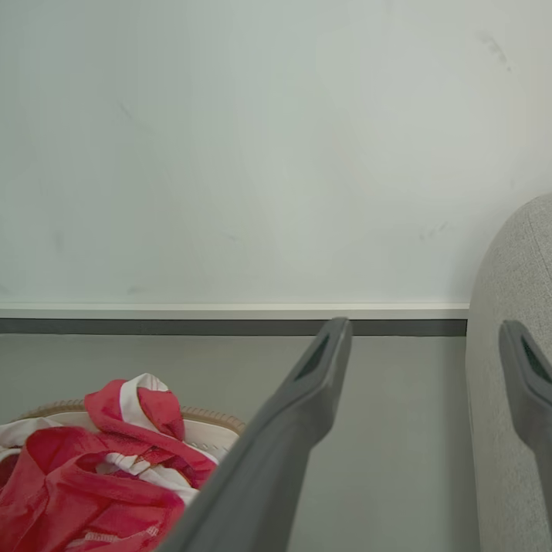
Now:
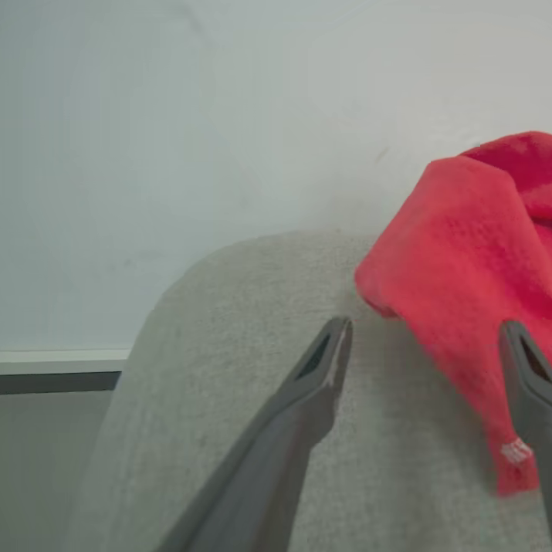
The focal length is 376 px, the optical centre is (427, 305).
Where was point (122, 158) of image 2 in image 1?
[415, 160]
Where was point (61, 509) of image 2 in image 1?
[361, 408]
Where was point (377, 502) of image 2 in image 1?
out of view
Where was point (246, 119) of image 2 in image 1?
[496, 120]
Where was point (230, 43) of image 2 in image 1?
[492, 69]
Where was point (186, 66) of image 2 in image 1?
[463, 90]
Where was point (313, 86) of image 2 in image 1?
[544, 87]
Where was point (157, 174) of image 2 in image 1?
[434, 169]
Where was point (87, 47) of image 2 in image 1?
[407, 88]
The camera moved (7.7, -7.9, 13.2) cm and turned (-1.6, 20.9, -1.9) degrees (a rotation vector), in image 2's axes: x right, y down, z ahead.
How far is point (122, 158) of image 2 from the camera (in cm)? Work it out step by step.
Same point in image 1: (415, 160)
Lens distortion: too large to triangulate
Depth by eye ≈ 30.5 cm
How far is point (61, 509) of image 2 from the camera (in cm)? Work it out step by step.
Same point in image 1: (361, 408)
Lens distortion: too large to triangulate
Depth by eye ≈ 36.8 cm
